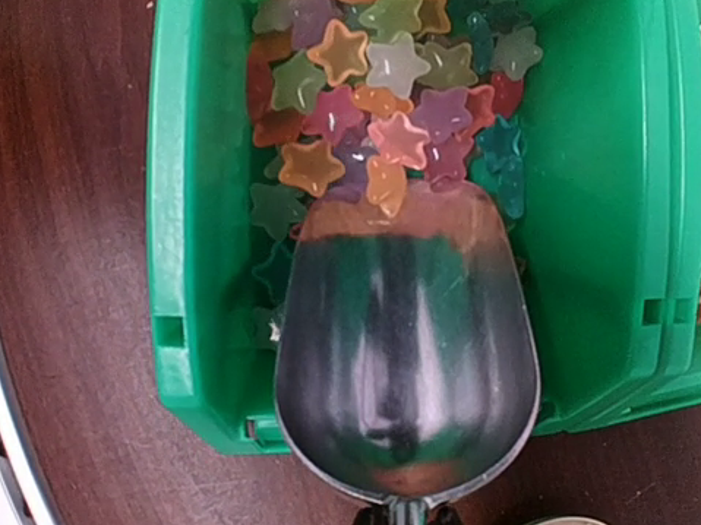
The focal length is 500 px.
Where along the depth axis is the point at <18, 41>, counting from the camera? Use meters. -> About 0.186m from the camera.
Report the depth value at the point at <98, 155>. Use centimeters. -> 18.3cm, roughly.
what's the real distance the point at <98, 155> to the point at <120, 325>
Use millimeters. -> Approximately 69mm.
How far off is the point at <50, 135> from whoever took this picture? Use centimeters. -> Approximately 18.3cm.
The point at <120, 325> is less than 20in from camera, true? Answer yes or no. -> Yes.
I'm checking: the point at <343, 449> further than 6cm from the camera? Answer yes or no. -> Yes.
